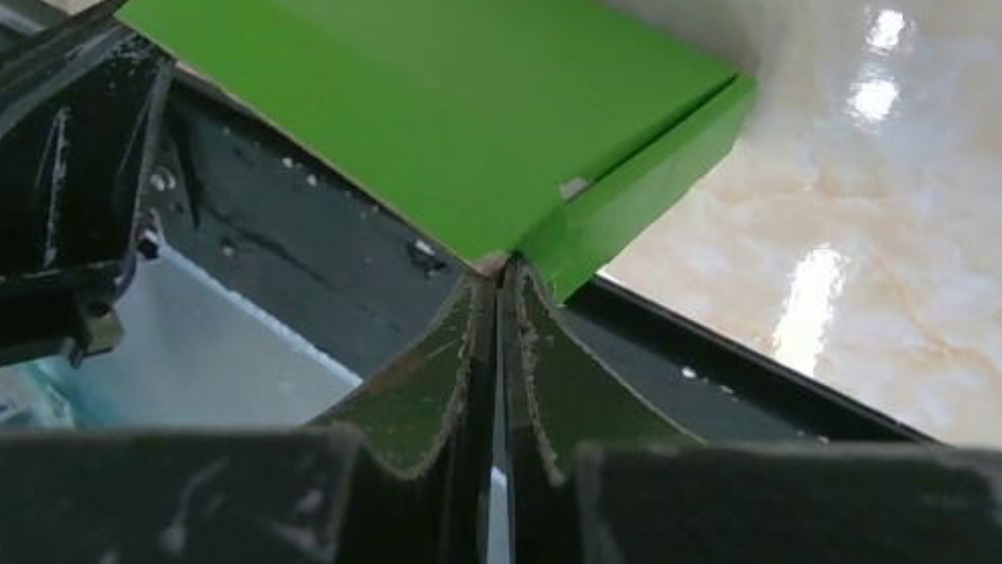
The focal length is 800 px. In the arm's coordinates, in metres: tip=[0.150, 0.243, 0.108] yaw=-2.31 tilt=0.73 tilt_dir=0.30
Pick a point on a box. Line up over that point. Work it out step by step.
Box: at (510, 112)
Where the gripper would land: (546, 236)
Error right in the image ≈ -0.020 m
Error up in the image ≈ 0.016 m
Image right, in the arm's axes = (cos(yaw), sin(yaw)) = (cos(-2.31), sin(-2.31)) = (-0.674, -0.739)
Image up, in the arm's axes = (-sin(yaw), cos(yaw)) = (0.739, -0.674)
Move = error right * image right + error up * image up = -0.020 * (-0.674, -0.739) + 0.016 * (0.739, -0.674) = (0.025, 0.004) m
Target = tip + move = (0.150, 0.243) + (0.025, 0.004) = (0.175, 0.247) m
Length of the move = sqrt(0.025^2 + 0.004^2) = 0.025 m
Already lined up (within 0.02 m)? 0.025 >= 0.02, so no
